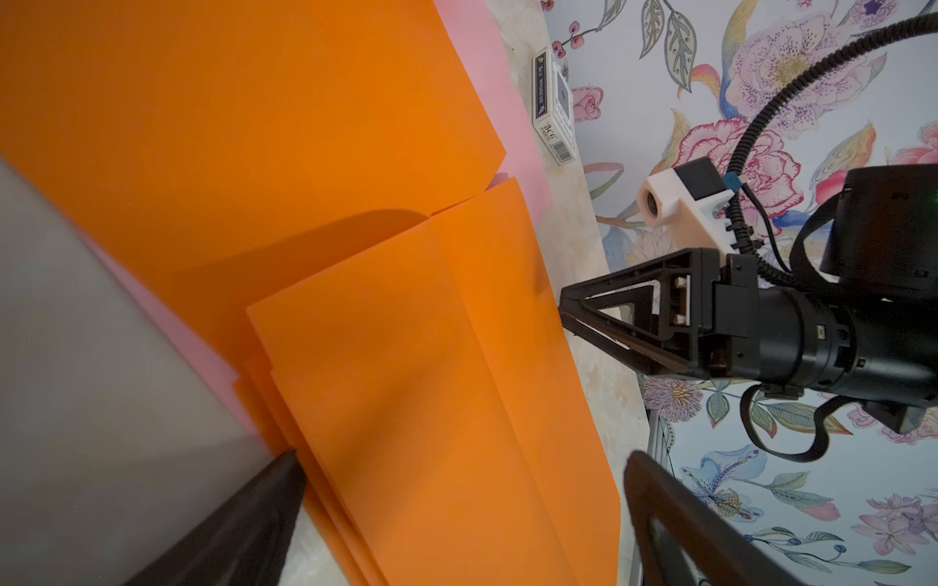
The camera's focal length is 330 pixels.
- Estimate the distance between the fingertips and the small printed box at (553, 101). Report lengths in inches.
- roughly 12.6 in
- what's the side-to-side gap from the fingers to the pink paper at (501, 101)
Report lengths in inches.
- right: 1.2 in
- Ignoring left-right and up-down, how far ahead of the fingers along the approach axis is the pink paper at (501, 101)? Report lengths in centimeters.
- roughly 23.2 cm
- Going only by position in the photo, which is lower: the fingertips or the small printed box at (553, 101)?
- the fingertips
